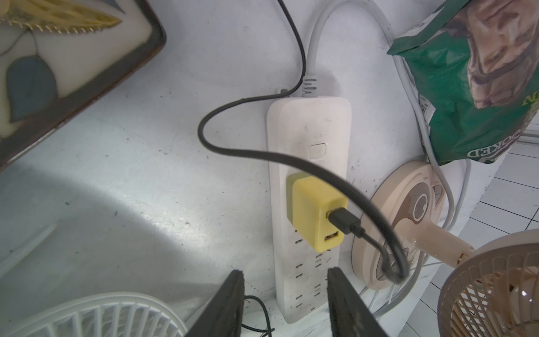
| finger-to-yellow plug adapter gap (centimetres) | 5 |
